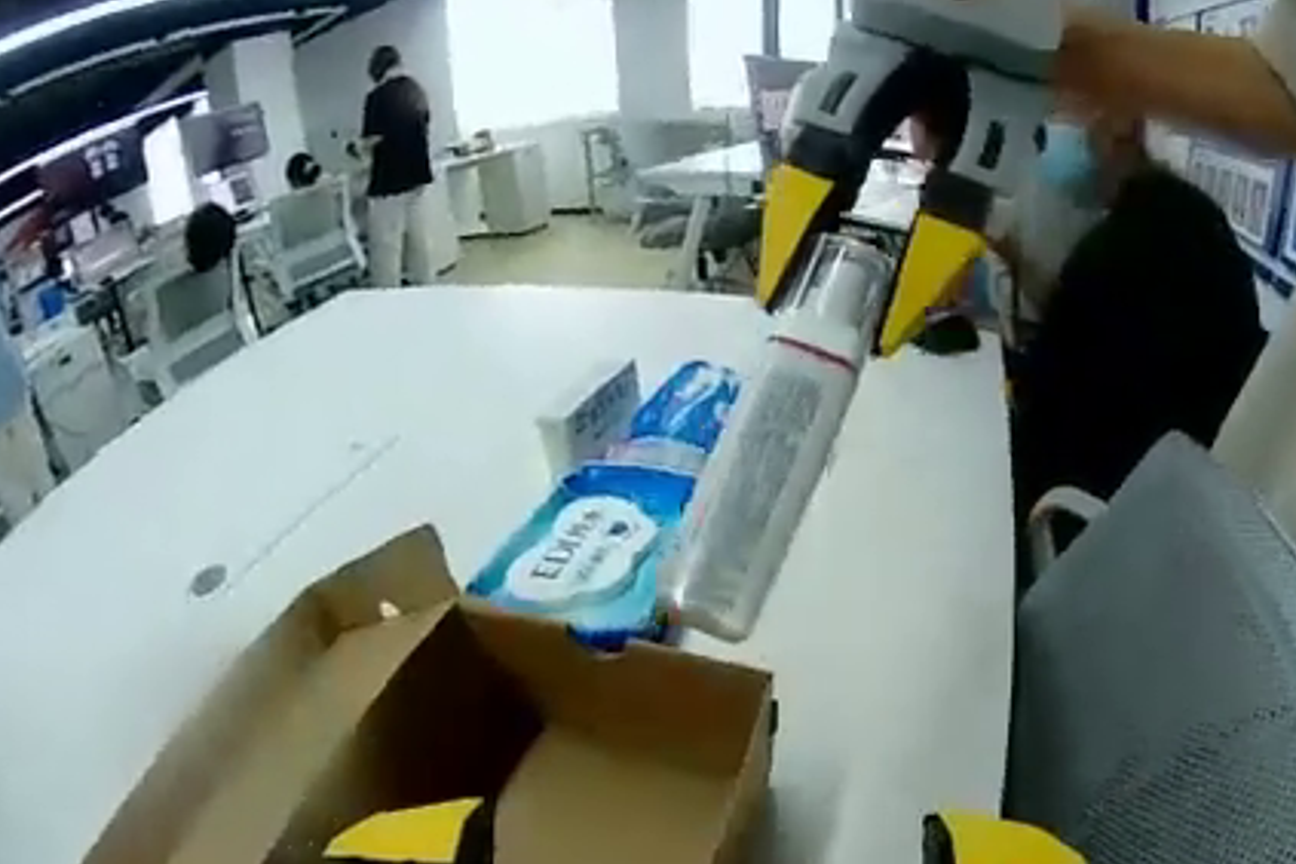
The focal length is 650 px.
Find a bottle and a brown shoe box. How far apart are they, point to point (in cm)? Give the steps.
Bottle: pixel (758, 470), depth ≈ 16.8 cm
Brown shoe box: pixel (470, 779), depth ≈ 29.4 cm
Gap in the image plane ≈ 19.9 cm
Depth gap = 29.4 − 16.8 = 12.6 cm
Distance = √(gap in the image plane² + depth gap²) = √(19.9² + 12.6²) = 23.6 cm
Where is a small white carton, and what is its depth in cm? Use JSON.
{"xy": [589, 418], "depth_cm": 50.7}
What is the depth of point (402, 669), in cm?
25.5
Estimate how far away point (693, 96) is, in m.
3.882
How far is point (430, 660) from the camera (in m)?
0.271
